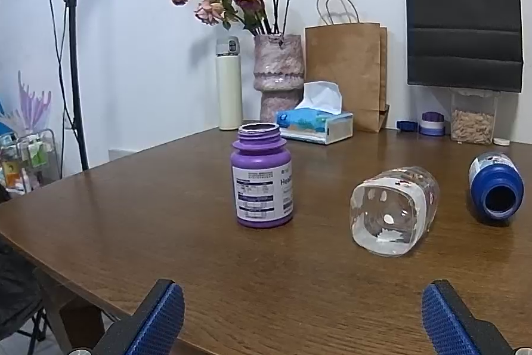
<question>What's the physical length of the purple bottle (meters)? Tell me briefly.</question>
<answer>Around 0.104 meters long.</answer>
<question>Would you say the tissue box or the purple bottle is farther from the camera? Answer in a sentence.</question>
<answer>The more distant is the tissue box.</answer>
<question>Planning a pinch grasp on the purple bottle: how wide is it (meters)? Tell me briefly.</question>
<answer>Best guess: 0.058 meters.</answer>
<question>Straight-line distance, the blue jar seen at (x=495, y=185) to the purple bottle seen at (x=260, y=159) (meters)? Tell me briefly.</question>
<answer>approx 0.240 meters</answer>
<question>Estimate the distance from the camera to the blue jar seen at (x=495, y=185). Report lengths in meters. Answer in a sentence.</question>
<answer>I'd say 0.340 meters.</answer>
